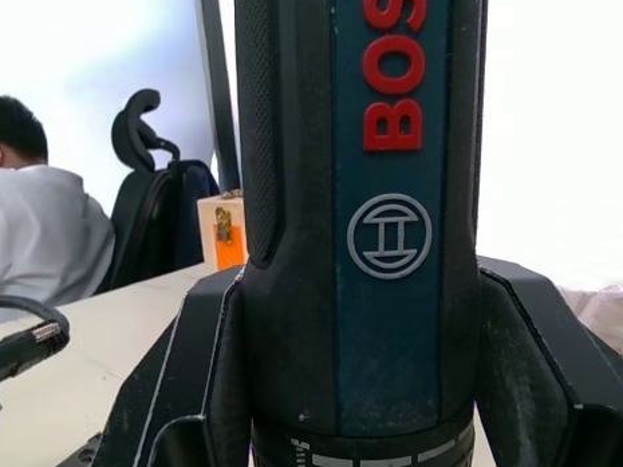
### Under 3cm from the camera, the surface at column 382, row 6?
no

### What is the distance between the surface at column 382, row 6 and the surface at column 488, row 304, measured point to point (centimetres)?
I'd say 4.5cm.

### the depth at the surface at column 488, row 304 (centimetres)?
It's 7.9cm away.

